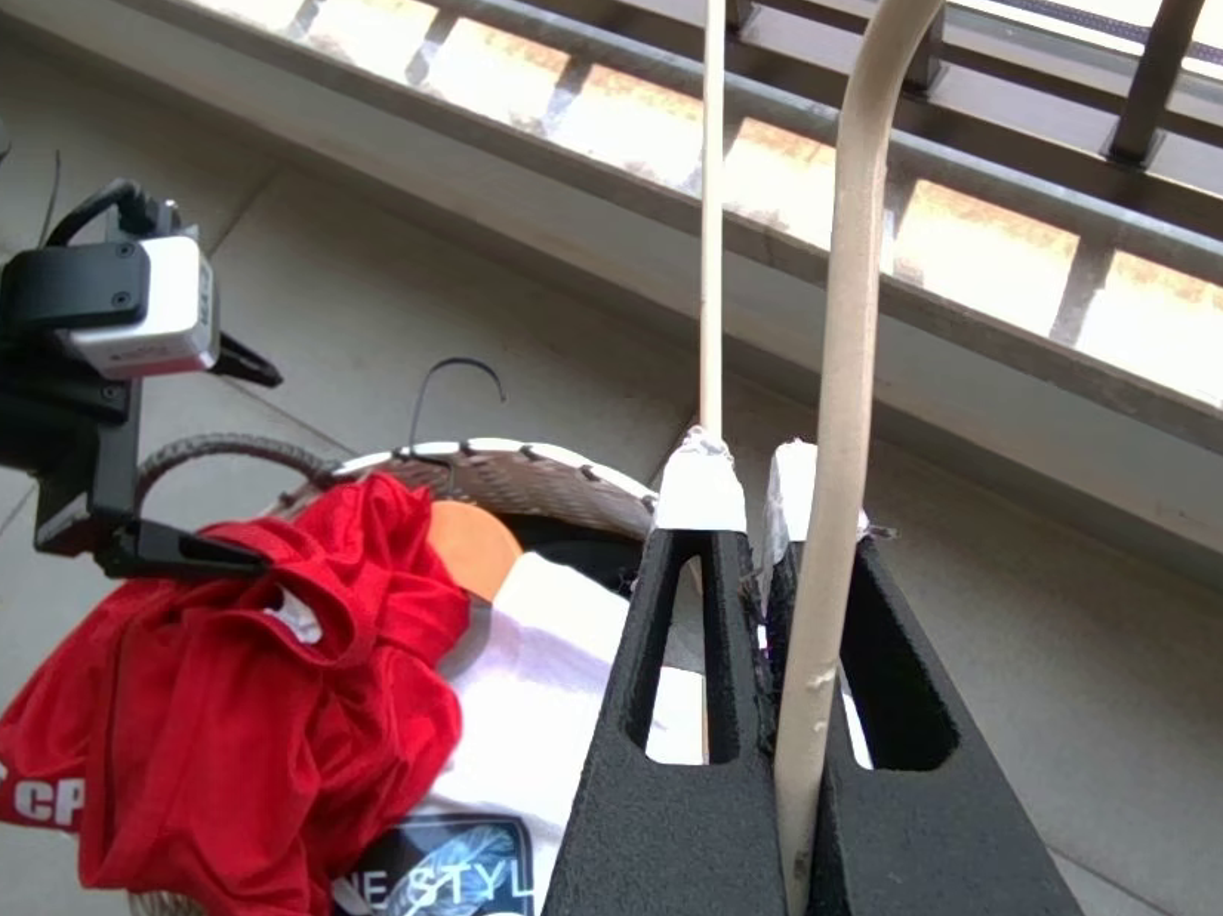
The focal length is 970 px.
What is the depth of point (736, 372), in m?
0.90
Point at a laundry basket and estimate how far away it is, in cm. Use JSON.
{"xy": [544, 487], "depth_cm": 53.4}
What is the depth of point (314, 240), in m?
1.05
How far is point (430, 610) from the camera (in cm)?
48.3
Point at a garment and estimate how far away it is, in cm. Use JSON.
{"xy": [228, 746], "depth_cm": 39.6}
